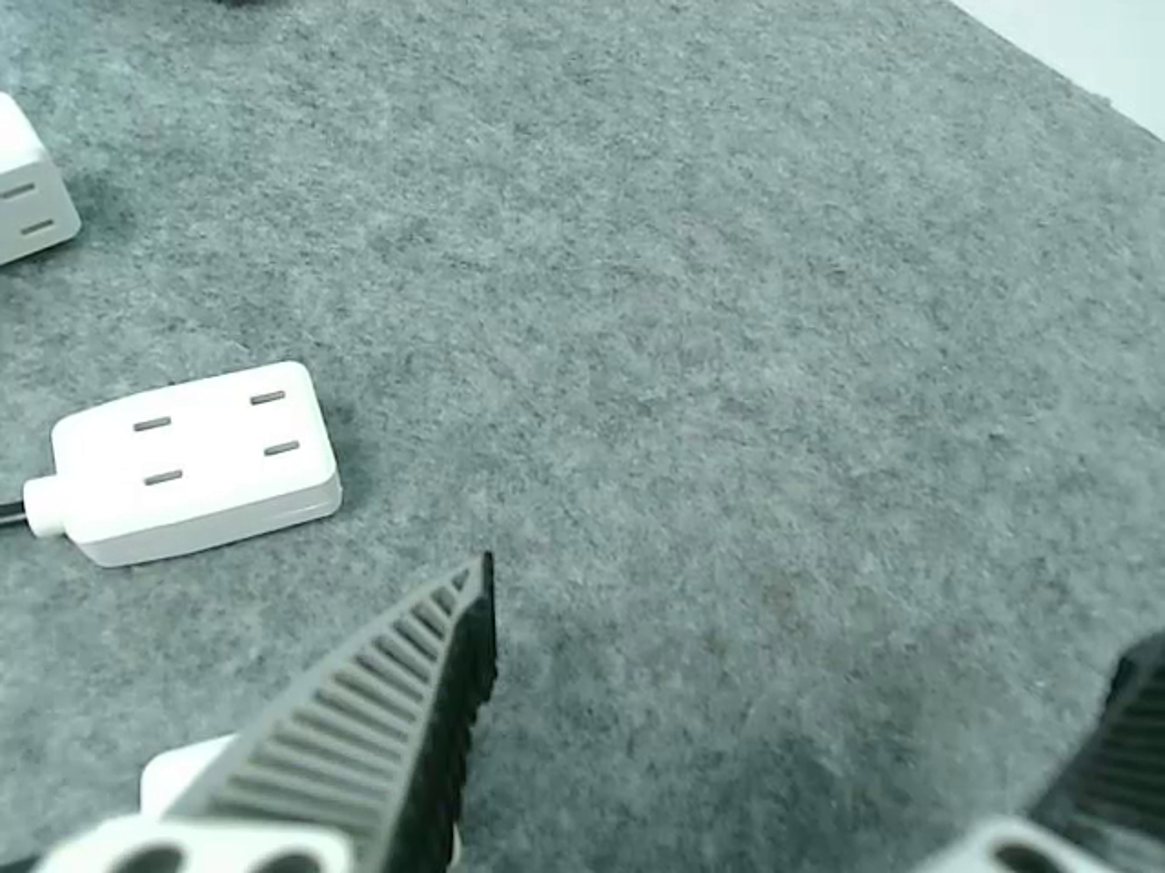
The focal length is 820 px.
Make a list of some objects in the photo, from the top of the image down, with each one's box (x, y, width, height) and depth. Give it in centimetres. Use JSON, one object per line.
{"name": "white power strip", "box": [0, 93, 80, 173], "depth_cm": 17.9}
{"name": "white power strip", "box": [24, 362, 318, 204], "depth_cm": 15.7}
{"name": "white power strip", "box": [140, 735, 322, 136], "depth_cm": 13.4}

